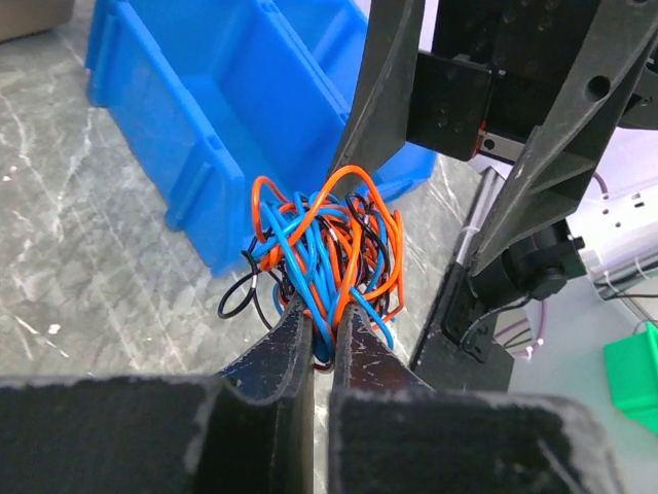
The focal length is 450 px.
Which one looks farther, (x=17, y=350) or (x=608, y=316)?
(x=608, y=316)

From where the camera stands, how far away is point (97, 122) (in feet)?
1.31

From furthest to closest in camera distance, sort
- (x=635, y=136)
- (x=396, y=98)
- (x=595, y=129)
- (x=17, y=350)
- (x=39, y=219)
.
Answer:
(x=635, y=136)
(x=39, y=219)
(x=17, y=350)
(x=396, y=98)
(x=595, y=129)

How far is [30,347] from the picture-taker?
29.3 centimetres

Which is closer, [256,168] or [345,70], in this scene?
[256,168]

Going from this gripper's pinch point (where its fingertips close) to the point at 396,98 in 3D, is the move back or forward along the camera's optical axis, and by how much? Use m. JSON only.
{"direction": "forward", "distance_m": 0.058}

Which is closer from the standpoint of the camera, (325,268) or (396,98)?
(325,268)

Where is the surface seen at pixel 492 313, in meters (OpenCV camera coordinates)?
(0.202, 0.082, 0.536)

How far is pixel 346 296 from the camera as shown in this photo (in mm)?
127

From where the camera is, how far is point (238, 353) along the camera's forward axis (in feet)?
1.19

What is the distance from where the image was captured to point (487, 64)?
205mm

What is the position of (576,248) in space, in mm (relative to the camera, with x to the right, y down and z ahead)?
(250, 2, 435)

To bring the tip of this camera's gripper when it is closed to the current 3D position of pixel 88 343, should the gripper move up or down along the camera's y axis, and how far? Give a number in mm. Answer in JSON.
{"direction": "down", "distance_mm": 48}

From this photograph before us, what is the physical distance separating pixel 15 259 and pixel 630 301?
3.048ft

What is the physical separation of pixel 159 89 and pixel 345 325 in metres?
0.29

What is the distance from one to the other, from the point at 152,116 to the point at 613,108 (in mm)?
315

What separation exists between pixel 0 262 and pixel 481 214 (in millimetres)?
589

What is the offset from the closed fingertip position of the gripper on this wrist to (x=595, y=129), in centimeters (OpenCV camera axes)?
(10.9, -6.7, 2.8)

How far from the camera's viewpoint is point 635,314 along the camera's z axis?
0.80m

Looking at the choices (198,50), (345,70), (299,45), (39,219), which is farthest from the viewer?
(345,70)

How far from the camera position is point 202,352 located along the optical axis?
348 mm

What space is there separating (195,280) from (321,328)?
0.934 ft

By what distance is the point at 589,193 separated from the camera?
0.70 meters

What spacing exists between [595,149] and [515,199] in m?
0.06

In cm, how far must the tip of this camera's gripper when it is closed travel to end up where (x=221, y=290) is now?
25.3

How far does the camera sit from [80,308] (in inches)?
12.57

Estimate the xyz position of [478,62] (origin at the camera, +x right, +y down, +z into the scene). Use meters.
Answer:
(0.072, -0.088, 0.209)
